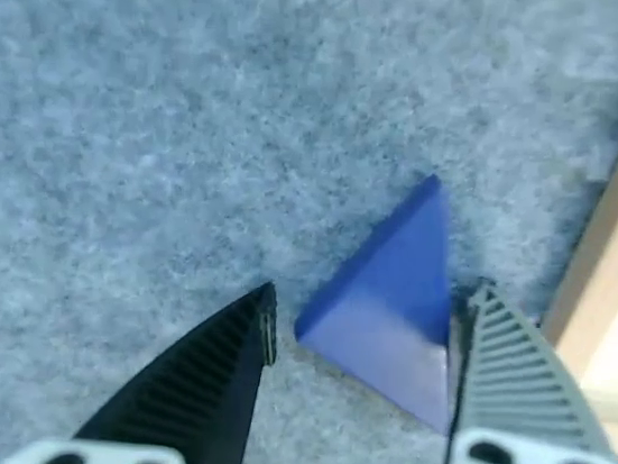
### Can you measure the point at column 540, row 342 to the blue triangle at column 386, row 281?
Roughly 0.031 meters.

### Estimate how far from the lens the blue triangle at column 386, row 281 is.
Roughly 0.110 meters.

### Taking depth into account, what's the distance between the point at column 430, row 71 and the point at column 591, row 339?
Roughly 0.069 meters.

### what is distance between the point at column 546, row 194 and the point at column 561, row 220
Roughly 0.007 meters.

